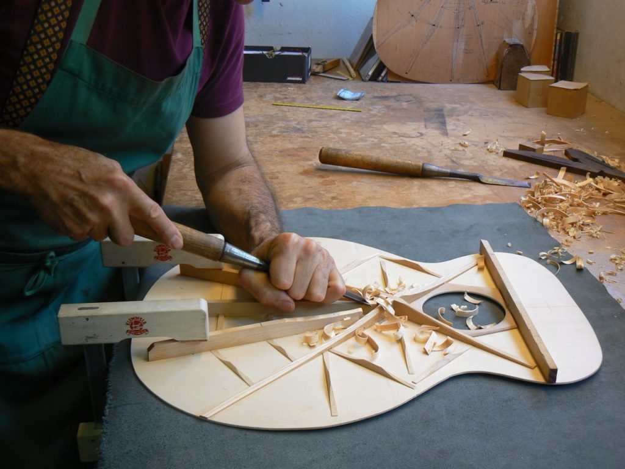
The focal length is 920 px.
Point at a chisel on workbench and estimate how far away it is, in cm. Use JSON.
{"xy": [216, 249], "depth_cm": 93.2}
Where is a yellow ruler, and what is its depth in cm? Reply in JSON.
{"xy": [317, 107], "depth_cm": 198.7}
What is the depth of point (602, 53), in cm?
215.9
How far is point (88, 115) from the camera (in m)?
0.986
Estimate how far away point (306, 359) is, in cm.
91.7
